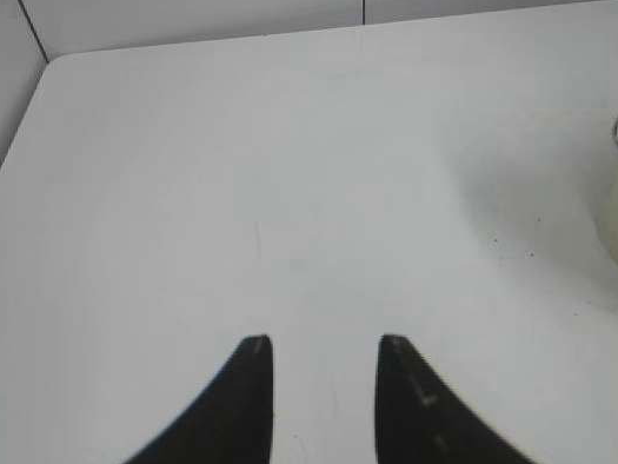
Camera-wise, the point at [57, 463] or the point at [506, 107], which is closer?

the point at [57, 463]

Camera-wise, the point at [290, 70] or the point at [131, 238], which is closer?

the point at [131, 238]

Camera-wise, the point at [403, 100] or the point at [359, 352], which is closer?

the point at [359, 352]

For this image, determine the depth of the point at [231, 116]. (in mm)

589 mm

